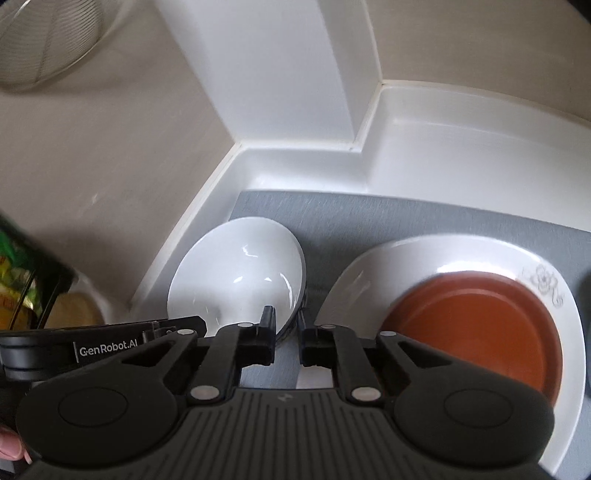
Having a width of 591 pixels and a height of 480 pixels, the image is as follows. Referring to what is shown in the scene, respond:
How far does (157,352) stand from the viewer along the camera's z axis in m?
0.074

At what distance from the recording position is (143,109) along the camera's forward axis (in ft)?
0.650

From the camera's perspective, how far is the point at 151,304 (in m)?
0.239

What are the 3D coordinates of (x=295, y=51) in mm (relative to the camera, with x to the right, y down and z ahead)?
(8, -162, 187)

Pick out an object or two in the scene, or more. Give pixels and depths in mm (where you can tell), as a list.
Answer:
- mat (369, 218): 245 mm
- pillar (273, 74): 214 mm
- orange dish (477, 321): 156 mm
- wire strainer (48, 41)
- colourful packet (19, 281)
- white plate (425, 259): 186 mm

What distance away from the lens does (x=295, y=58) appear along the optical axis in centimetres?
19.4

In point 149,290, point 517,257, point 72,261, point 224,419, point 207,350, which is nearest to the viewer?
point 224,419

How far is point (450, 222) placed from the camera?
214mm

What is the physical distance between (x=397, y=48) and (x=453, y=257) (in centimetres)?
25.9

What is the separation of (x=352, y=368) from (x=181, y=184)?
0.248 metres

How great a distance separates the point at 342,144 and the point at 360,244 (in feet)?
0.337

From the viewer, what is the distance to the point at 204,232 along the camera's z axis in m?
0.282

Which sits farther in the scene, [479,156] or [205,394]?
[479,156]

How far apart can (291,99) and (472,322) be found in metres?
0.243

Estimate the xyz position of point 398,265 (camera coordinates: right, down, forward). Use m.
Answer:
(0.082, 0.014, 0.190)

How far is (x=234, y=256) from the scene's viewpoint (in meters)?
0.208

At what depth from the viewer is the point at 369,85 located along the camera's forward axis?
259 mm

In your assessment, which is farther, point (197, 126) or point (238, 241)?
point (197, 126)
